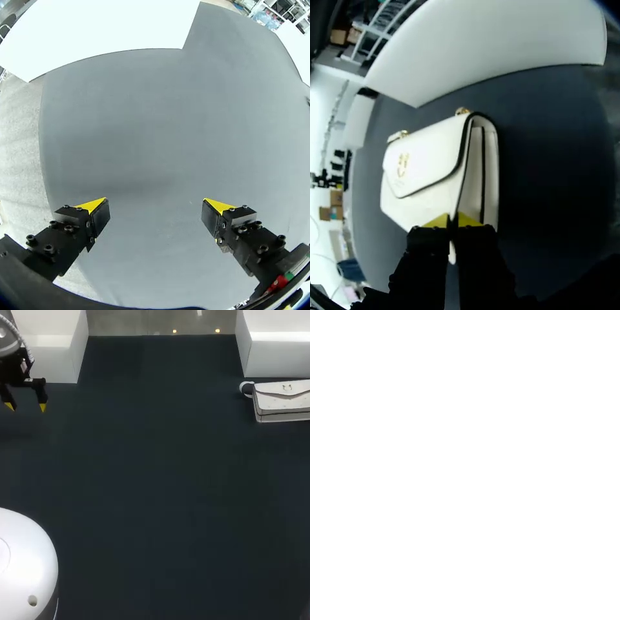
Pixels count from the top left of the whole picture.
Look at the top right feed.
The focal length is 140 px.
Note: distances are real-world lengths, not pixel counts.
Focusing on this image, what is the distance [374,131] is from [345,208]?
8.597ft

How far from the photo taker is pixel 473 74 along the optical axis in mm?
193

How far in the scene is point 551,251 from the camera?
0.095 m

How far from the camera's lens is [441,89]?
23.8 cm

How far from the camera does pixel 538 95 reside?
0.463 feet

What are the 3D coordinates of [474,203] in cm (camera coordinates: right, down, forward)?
(1.0, 4.8, 13.0)

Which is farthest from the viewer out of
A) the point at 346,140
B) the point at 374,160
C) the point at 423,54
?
the point at 346,140

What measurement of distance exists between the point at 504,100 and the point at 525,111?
0.034 metres

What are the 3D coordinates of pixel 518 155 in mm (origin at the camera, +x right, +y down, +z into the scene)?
(61, 1, 146)

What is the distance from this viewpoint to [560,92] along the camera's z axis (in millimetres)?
123

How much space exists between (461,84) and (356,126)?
2.373 feet

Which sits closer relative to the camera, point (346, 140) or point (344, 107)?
point (346, 140)

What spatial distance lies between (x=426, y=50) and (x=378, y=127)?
0.463 meters

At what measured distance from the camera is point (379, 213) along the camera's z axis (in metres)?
0.340

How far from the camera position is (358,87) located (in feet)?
7.804

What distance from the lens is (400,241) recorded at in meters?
0.245

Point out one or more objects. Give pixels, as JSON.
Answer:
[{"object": "bag itself", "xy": [438, 174]}, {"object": "clasp", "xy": [400, 162]}]

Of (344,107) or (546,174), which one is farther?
(344,107)
